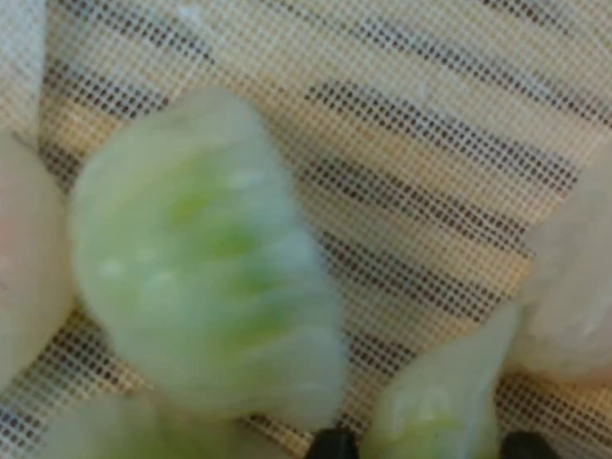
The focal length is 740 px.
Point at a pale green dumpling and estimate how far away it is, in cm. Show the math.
Location: (209, 294)
Endpoints: (141, 119), (254, 412)
Span in the image = √((254 − 141)² + (412 − 119)²) = 314 px
True span ≈ 4.5 cm
Depth = focal length × true span / span in the image = 740 × 4.5 / 314 = 10.6 cm
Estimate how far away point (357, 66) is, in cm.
12.5
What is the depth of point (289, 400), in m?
0.105
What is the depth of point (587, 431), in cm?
13.0
